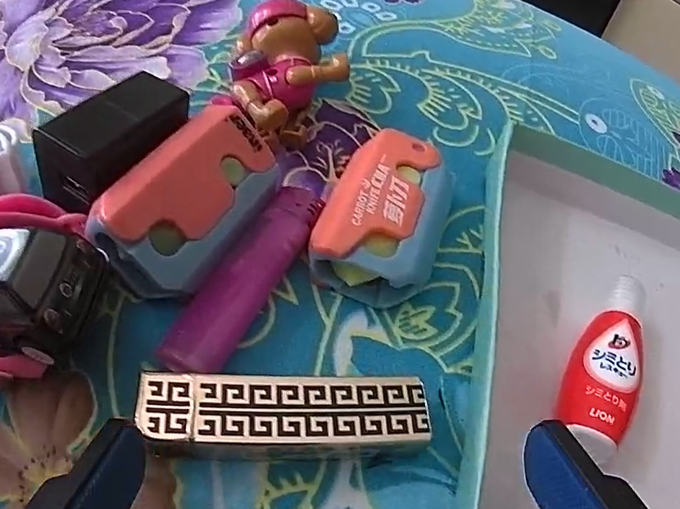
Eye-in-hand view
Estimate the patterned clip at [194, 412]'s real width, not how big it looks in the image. I'd say 2.1 cm.
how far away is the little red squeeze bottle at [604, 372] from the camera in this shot I'd estimate 14.2 cm.
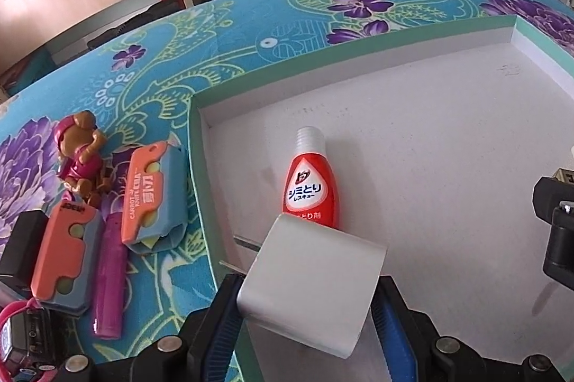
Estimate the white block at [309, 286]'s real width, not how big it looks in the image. I'd say 4.2 cm.
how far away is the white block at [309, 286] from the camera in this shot I'd estimate 10.6 cm.
